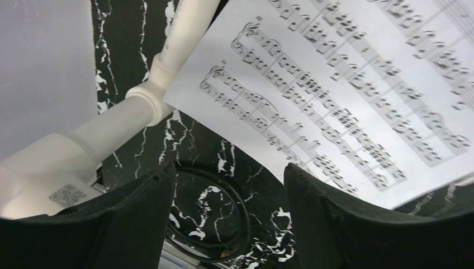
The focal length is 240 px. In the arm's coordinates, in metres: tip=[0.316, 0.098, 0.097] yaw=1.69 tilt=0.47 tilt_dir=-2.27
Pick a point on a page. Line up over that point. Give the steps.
Page: pixel (328, 82)
Going straight down, the gripper lands at: (258, 115)
Gap right in the picture ≈ 0.052 m
Gap up in the picture ≈ 0.035 m
Picture right, in the arm's axes = (cos(yaw), sin(yaw)) = (cos(1.69), sin(1.69)) = (-0.119, 0.993)
Picture up, in the arm's axes = (-sin(yaw), cos(yaw)) = (-0.993, -0.119)
Move = gap right · picture right + gap up · picture up = 0.052 · (-0.119, 0.993) + 0.035 · (-0.993, -0.119) = (-0.041, 0.047) m
New position = tip + move = (0.316, 0.098) + (-0.041, 0.047) = (0.275, 0.145) m
Length of the move = √((-0.041)² + 0.047²) = 0.062 m
Lined up to begin with (within 0.02 m)? 0.062 ≥ 0.02, so no
